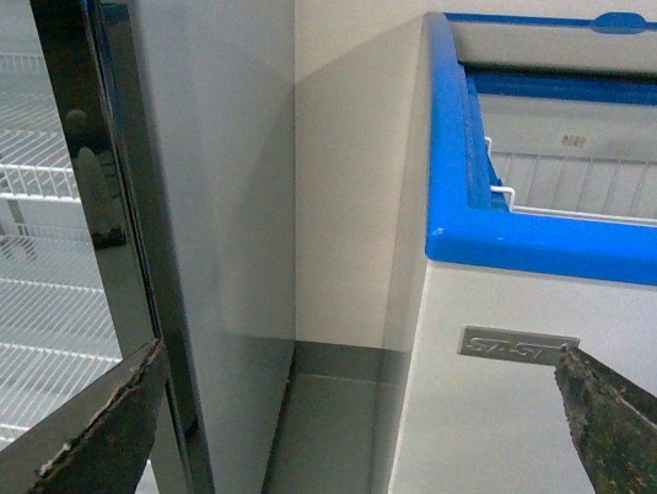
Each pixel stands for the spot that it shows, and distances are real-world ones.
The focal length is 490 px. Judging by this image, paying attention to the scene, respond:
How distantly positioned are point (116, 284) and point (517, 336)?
0.904 feet

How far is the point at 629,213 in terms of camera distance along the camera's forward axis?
806 millimetres

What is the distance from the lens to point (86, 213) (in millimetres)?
318

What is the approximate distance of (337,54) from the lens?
788 millimetres

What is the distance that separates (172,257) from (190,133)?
0.321 ft

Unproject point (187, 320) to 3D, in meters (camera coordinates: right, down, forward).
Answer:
(-0.118, 0.061, 0.406)

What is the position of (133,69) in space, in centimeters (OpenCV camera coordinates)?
(-11.4, -10.4, 28.5)

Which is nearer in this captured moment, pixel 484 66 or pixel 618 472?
pixel 618 472

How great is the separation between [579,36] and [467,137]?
0.345 m

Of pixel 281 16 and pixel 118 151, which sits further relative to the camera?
pixel 281 16

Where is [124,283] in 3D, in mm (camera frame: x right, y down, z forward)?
(-146, 26, 346)

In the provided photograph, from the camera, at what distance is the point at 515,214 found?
0.289 m

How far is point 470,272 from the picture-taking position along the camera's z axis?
0.946 feet

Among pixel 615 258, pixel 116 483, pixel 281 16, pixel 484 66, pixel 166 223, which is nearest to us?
pixel 116 483

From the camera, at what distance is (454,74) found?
0.460 m

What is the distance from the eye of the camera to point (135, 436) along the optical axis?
0.084m

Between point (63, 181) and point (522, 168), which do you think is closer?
point (63, 181)

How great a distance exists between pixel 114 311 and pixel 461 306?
0.249m

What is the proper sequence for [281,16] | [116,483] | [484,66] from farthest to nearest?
[281,16] → [484,66] → [116,483]

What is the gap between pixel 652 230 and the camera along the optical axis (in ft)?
0.930

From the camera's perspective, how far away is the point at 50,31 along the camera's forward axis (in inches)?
10.11

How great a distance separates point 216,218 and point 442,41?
12.75 inches

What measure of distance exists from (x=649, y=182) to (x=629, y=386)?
0.829 meters
